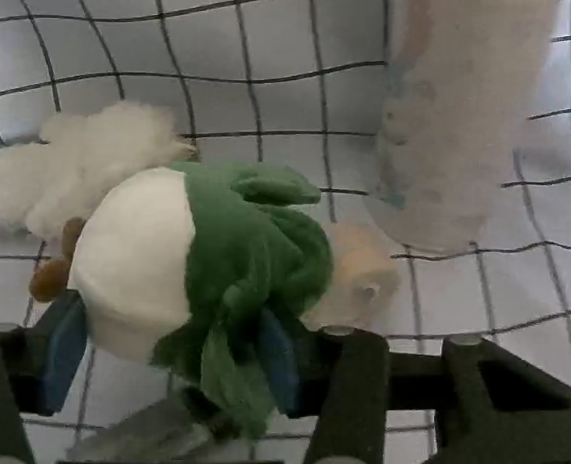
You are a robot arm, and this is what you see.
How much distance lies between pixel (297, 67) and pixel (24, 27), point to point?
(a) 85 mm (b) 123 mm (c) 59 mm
b
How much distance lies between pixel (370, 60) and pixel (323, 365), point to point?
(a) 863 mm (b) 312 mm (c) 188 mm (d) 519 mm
c
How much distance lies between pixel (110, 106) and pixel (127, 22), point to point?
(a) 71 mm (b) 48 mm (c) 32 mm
b
